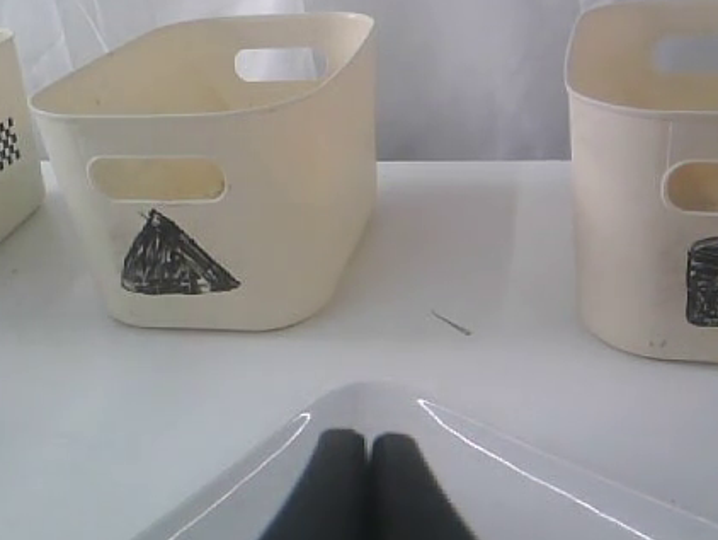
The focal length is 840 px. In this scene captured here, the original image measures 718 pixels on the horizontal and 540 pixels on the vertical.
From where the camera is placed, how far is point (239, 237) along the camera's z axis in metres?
0.504

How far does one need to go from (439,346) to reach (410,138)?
0.359m

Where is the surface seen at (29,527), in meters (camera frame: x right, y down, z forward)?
(-0.160, 0.125, 0.413)

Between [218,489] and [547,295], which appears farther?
[547,295]

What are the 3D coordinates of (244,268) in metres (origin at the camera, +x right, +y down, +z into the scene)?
(-0.071, -0.001, 0.516)

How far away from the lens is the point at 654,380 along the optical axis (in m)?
0.463

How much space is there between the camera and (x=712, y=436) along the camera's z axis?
42.0 centimetres

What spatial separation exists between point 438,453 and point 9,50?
0.511m

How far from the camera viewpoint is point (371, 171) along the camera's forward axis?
643 millimetres

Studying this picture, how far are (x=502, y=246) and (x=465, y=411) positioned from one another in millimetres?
196

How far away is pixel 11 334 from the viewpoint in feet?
1.918

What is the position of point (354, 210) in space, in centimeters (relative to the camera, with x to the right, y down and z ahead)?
(-0.3, -4.3, 60.6)

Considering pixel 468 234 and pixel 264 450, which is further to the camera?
pixel 468 234

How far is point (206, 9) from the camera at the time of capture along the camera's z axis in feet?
2.655

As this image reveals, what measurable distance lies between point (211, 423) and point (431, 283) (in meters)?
0.188

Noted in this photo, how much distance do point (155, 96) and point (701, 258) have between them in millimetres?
427

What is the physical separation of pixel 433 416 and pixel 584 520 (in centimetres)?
9.1

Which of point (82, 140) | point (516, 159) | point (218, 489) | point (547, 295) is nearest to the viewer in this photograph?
point (218, 489)

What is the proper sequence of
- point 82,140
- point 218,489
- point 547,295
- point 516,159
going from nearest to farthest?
point 218,489 → point 82,140 → point 547,295 → point 516,159

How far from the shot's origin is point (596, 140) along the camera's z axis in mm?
427

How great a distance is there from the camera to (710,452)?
41.1cm

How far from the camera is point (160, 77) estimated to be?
66.9 centimetres

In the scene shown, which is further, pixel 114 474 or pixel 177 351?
pixel 177 351
